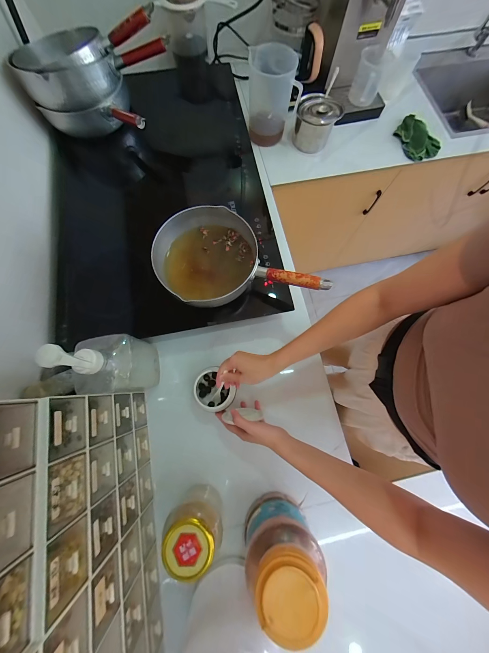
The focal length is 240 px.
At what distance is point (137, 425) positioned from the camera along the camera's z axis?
544mm

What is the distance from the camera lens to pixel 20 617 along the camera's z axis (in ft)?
0.813

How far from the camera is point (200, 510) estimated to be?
0.470m

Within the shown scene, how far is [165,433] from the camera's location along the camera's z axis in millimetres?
594

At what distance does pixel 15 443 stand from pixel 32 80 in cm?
80.2

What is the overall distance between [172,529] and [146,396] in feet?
0.909

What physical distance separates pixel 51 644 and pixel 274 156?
1.185 meters

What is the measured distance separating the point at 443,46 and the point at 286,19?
827mm

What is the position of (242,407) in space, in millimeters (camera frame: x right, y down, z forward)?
(-3, 189, 582)

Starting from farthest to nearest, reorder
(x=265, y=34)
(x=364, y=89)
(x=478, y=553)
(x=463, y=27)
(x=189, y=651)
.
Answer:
(x=463, y=27), (x=265, y=34), (x=364, y=89), (x=189, y=651), (x=478, y=553)

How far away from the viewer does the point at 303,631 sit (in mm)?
352

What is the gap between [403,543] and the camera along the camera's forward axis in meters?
0.341

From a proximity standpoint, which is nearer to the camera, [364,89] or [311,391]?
[311,391]

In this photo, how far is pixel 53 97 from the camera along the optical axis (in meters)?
0.572

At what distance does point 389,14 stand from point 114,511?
1351 millimetres

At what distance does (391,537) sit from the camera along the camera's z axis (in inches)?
13.79

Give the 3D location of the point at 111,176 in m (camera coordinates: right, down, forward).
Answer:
(-0.497, -0.562, 0.876)

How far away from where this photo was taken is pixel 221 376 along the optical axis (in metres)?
0.500

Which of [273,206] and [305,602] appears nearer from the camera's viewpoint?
[305,602]

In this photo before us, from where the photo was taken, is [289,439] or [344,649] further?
[344,649]

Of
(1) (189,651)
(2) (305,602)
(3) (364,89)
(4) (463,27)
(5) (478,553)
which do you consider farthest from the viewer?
(4) (463,27)

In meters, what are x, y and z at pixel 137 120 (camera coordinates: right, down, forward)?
(-0.260, -0.504, 0.564)

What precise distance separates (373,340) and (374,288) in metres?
0.129
